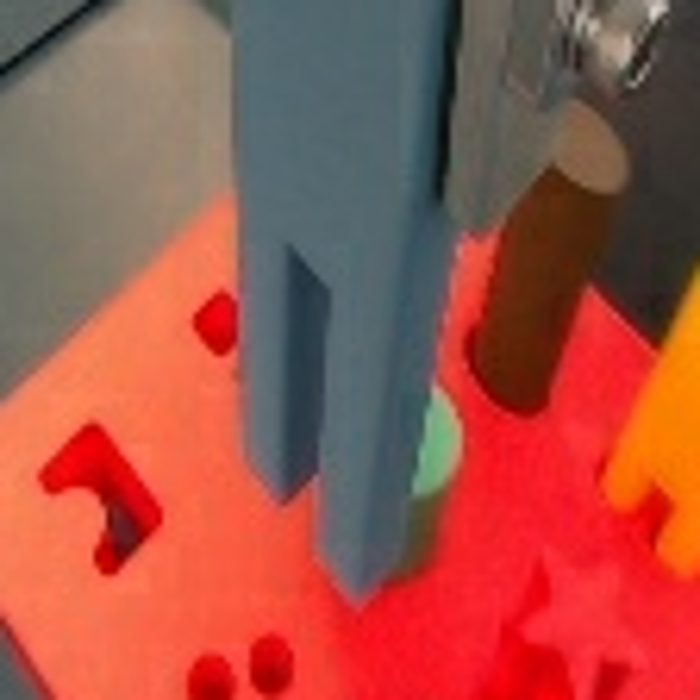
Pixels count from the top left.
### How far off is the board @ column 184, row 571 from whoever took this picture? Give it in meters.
0.339

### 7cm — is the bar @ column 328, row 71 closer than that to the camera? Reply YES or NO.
NO.

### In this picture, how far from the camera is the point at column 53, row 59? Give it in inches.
19.5

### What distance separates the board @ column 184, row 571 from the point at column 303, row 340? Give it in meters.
0.168

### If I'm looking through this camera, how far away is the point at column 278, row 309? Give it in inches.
7.1

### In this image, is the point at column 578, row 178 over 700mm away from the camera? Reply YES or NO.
NO.

